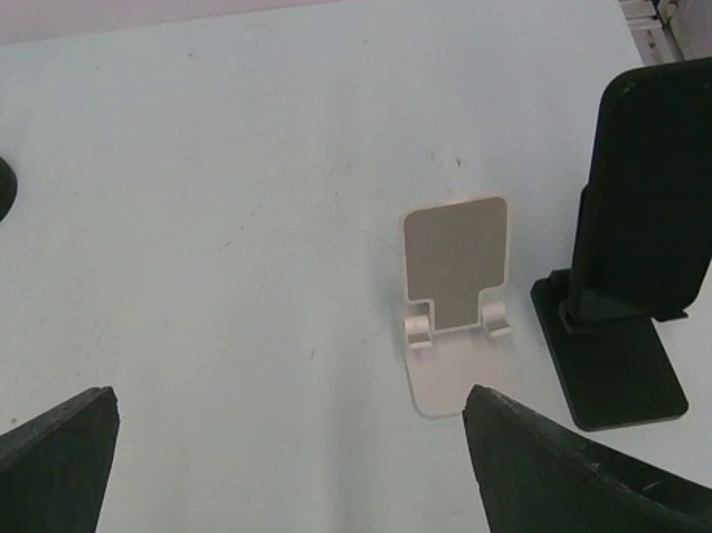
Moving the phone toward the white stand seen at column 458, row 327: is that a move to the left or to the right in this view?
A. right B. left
B

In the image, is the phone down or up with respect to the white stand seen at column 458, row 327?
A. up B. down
A

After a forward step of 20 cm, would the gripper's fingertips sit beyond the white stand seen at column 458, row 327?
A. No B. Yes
B

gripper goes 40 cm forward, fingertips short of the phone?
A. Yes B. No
B

